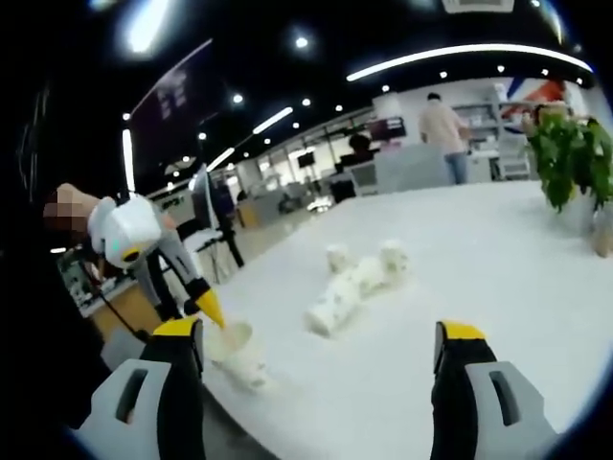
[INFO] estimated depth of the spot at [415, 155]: 1.02 meters.
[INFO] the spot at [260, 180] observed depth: 5.14 meters.
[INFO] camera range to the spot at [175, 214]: 4.65 meters.
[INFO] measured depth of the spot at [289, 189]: 5.23 meters.
